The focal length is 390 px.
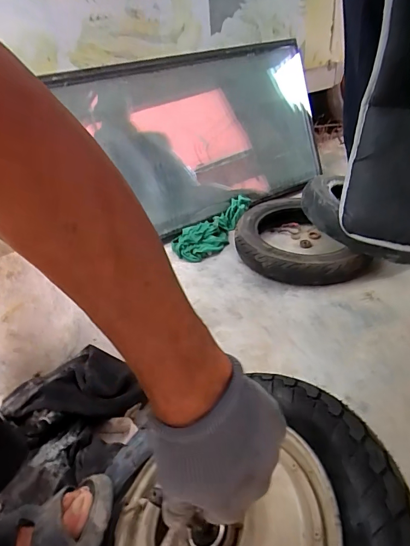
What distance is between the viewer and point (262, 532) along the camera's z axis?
37.3cm

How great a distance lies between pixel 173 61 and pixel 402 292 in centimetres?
85.4

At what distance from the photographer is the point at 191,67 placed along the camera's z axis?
1.117m

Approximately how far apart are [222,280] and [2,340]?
524mm

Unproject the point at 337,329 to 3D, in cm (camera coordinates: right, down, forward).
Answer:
(28.0, 12.0, 83.6)

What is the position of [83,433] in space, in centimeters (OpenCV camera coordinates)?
(-19.5, 25.8, 62.3)

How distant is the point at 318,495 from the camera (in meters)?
0.395

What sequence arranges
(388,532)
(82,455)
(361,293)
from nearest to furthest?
(388,532) < (82,455) < (361,293)

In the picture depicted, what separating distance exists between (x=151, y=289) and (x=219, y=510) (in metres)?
0.164

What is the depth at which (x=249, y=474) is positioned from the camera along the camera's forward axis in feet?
0.874

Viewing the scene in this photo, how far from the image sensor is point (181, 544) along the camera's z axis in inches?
16.21

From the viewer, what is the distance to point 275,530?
14.68 inches

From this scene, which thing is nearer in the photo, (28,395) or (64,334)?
(28,395)

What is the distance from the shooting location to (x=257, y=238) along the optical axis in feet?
3.375

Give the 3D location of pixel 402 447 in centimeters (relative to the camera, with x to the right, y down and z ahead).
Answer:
(31.4, 27.9, 62.9)

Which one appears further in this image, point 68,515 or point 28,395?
point 28,395

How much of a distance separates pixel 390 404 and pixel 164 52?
1.058 meters

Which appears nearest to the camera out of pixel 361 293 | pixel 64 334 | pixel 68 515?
pixel 68 515

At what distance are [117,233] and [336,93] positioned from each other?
1.698 m

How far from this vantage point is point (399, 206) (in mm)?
695

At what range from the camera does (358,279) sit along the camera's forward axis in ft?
3.266

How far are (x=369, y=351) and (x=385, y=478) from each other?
1.519 feet

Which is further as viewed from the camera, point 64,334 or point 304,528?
point 64,334
